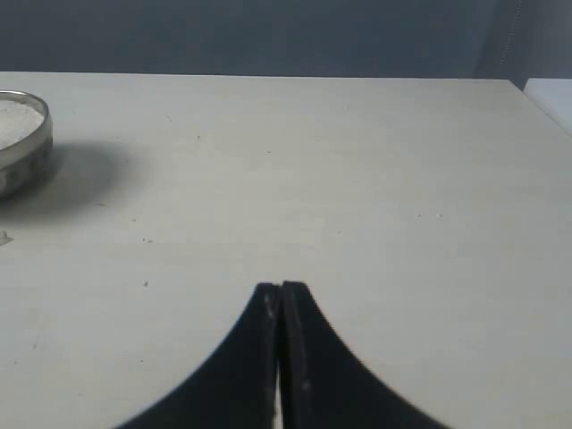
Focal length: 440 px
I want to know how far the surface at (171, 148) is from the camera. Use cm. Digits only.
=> 47.9
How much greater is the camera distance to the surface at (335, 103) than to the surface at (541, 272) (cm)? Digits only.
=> 22.4
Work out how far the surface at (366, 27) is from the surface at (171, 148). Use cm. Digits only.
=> 53.9
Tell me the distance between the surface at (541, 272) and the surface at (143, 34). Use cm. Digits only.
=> 74.2
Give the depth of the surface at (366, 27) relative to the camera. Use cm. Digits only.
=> 84.9
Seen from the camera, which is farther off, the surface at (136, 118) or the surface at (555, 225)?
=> surface at (136, 118)
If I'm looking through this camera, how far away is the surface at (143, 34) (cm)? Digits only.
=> 81.2
